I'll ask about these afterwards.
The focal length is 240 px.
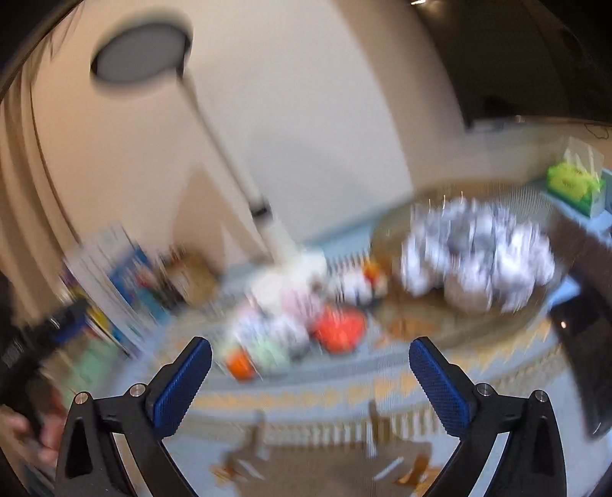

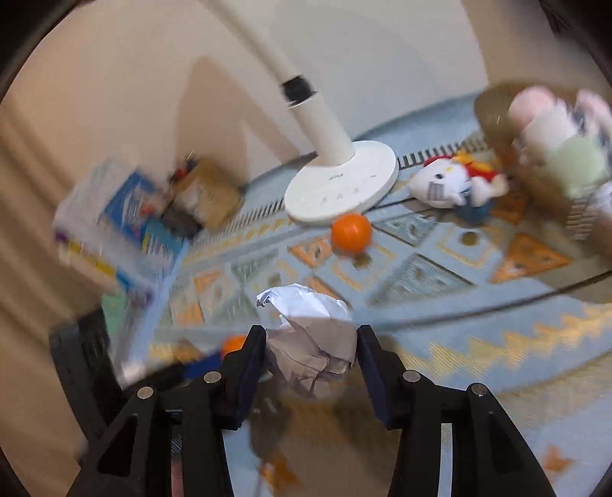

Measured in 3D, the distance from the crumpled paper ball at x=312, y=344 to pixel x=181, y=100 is 42cm.
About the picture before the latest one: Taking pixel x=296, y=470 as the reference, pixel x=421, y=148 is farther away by 19cm.
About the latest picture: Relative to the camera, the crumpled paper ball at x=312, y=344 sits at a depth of 10cm.
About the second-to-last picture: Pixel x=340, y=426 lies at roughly 18cm from the camera.
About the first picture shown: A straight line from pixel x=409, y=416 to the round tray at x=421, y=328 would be 10cm long.
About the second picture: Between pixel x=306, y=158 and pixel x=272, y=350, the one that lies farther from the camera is pixel x=306, y=158.
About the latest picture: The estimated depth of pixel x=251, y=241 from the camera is 33cm.
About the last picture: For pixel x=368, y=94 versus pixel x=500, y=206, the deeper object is pixel x=368, y=94.
